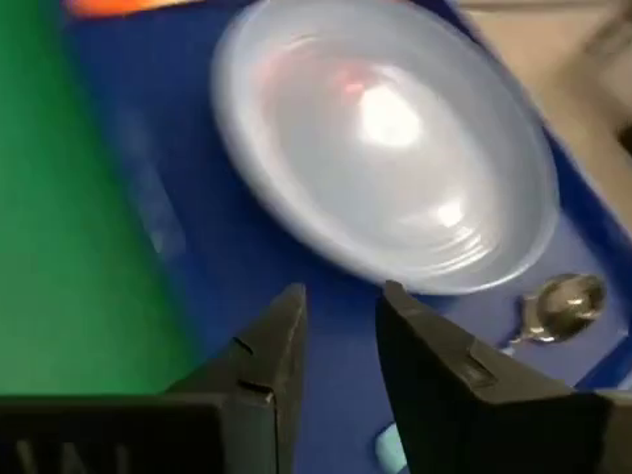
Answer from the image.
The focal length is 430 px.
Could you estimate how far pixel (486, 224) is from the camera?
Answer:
~12.0in
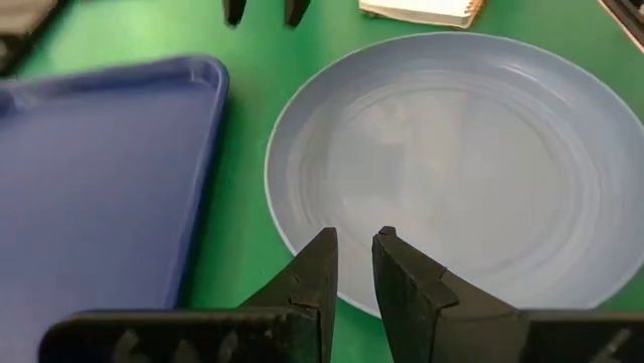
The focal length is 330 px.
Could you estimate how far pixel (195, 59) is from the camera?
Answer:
~13.8in
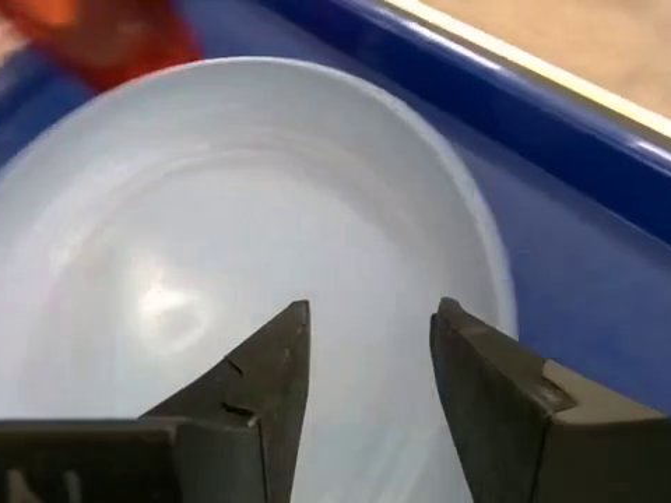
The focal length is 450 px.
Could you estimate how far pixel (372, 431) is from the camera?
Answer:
~6.4in
